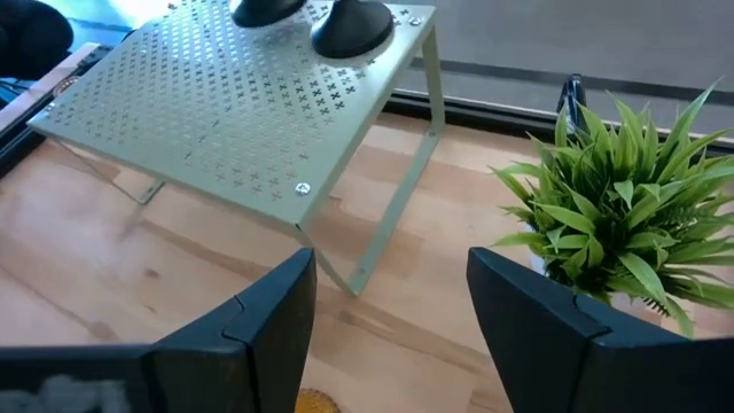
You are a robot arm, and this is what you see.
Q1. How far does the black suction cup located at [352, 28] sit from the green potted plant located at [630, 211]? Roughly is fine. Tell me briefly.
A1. It comes to 22 centimeters.

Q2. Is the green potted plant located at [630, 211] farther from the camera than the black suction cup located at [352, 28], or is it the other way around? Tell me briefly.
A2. The black suction cup sits farther back.

